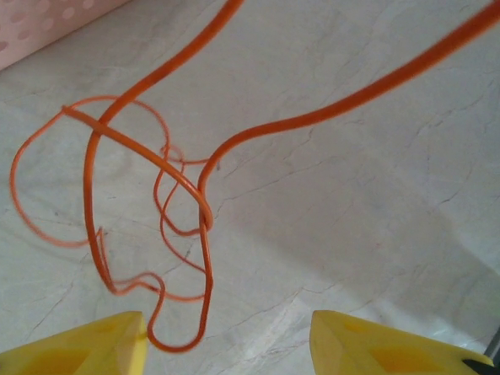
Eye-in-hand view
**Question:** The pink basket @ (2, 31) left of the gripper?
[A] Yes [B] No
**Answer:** A

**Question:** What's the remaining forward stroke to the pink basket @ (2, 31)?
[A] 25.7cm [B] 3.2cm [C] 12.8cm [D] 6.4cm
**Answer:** C

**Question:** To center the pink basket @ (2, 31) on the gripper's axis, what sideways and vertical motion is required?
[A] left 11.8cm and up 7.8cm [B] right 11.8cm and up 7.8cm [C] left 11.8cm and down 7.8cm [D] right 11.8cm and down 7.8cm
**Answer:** A

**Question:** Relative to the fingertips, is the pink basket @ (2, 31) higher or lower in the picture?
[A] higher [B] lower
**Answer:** A

